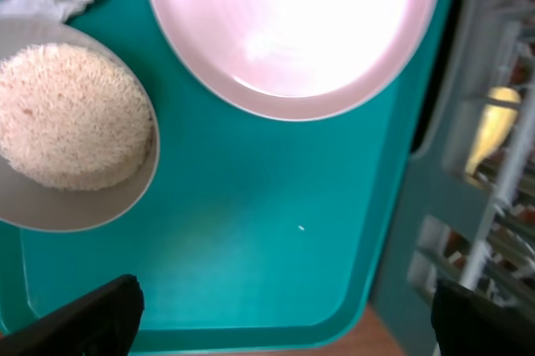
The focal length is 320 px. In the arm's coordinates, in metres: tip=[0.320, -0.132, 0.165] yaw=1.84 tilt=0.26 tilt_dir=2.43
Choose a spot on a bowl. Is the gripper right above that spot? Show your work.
Bowl: at (35, 207)
Going straight down, the gripper lands at: (241, 157)
Error right in the image: about -0.134 m
Error up in the image: about -0.019 m
Image right, in the arm's axes = (cos(yaw), sin(yaw)) = (cos(1.84), sin(1.84)) = (-0.266, 0.964)
Image up, in the arm's axes = (-sin(yaw), cos(yaw)) = (-0.964, -0.266)
Move = error right * image right + error up * image up = -0.134 * (-0.266, 0.964) + (-0.019) * (-0.964, -0.266) = (0.054, -0.124) m
Goal = tip + move = (0.320, -0.132) + (0.054, -0.124) = (0.374, -0.256) m
Distance to move = sqrt(0.054^2 + (-0.124)^2) = 0.135 m
Lined up (within 0.02 m)? 0.135 >= 0.02, so no
